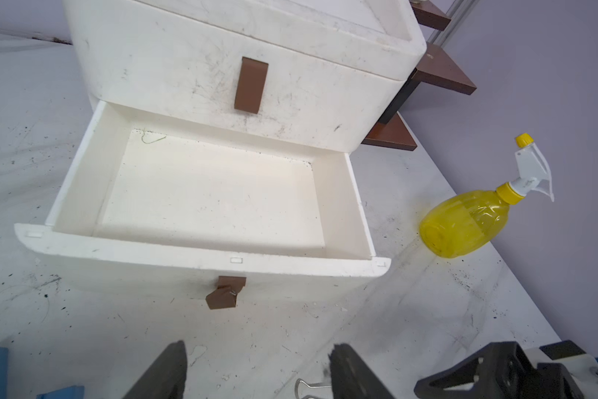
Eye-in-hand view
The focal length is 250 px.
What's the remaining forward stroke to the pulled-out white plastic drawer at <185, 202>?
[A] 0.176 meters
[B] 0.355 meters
A

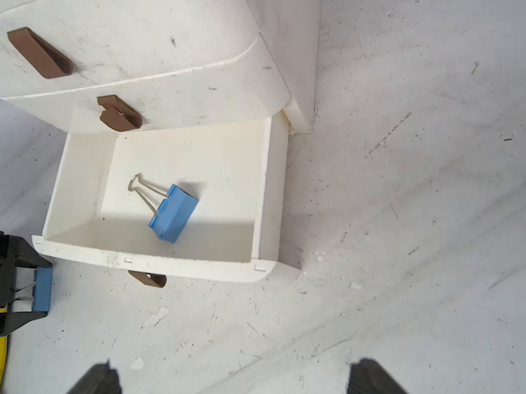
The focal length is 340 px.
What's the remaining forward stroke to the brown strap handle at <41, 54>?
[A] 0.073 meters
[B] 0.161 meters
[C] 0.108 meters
B

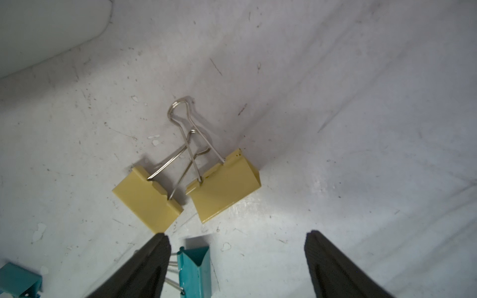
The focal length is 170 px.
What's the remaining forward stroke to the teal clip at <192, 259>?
0.020 meters

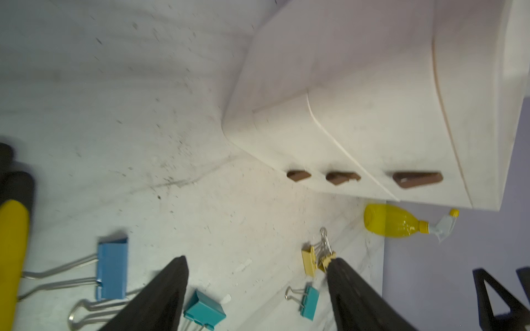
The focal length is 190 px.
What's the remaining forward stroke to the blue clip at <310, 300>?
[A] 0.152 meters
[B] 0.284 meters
A

